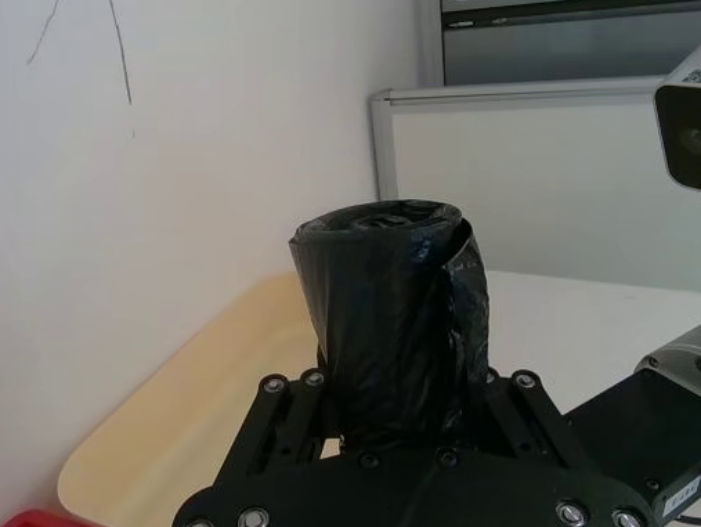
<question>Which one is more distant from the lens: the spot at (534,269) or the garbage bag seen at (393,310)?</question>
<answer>spot at (534,269)</answer>
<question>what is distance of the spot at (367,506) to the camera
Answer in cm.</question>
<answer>11.3</answer>
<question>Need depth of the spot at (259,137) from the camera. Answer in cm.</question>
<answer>60.7</answer>
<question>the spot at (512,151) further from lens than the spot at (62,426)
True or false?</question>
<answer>true</answer>
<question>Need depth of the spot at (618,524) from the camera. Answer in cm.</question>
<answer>10.0</answer>
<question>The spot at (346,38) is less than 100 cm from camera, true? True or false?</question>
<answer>true</answer>
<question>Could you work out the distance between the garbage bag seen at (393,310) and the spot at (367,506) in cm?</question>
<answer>4.5</answer>
